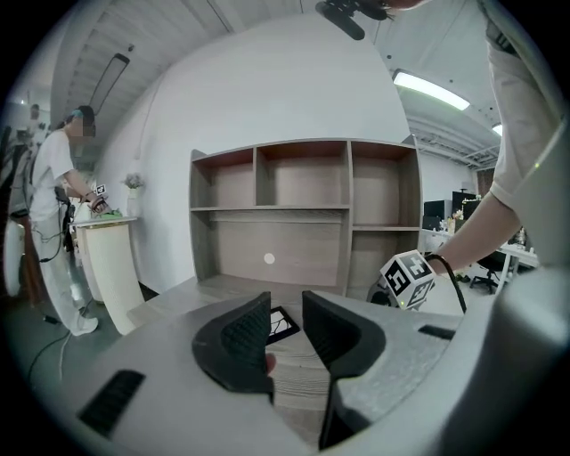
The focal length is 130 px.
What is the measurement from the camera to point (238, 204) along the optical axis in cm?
59.6

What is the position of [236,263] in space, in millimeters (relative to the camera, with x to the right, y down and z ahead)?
(-245, 179, 628)

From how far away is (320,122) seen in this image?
1.615 ft

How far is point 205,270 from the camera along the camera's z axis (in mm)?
582

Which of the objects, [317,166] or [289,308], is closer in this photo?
[289,308]

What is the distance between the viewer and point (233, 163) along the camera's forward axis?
55.8 centimetres

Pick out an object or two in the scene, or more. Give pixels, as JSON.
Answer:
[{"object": "person", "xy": [50, 240]}]

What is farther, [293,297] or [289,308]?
[293,297]

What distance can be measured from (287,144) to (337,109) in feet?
1.109

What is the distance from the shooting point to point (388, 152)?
1.275 ft

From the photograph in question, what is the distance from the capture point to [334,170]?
50.3 cm

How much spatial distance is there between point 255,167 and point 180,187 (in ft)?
1.935

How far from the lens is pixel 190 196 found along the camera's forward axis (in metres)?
0.498

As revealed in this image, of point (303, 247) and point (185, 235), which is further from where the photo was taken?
point (185, 235)

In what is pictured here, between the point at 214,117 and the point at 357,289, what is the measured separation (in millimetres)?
1149

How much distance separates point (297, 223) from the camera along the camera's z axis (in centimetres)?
54.9

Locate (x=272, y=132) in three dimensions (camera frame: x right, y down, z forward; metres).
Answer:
(-0.061, -0.430, 0.537)

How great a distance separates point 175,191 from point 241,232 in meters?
0.555
